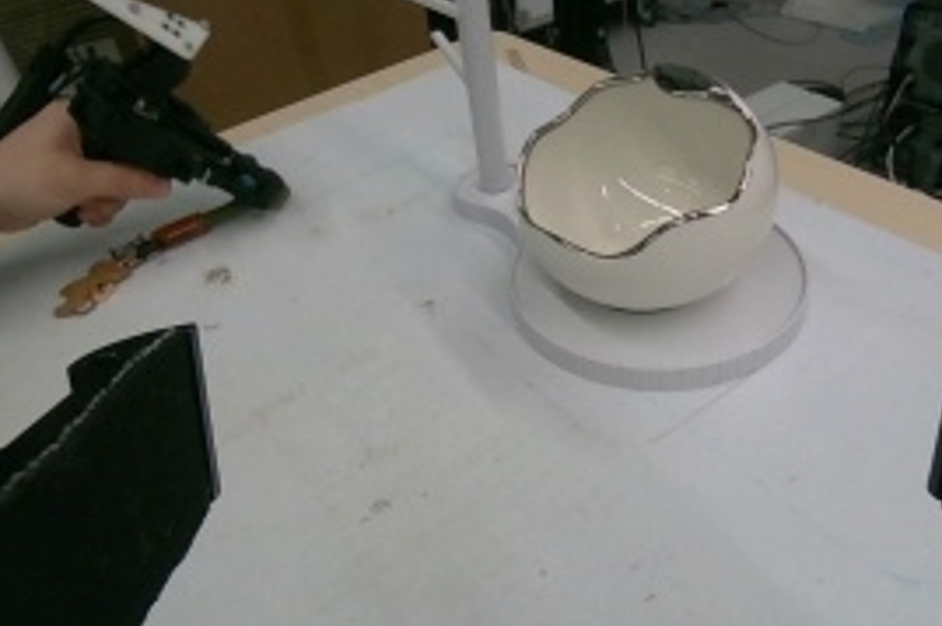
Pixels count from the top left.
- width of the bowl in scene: 13 cm.
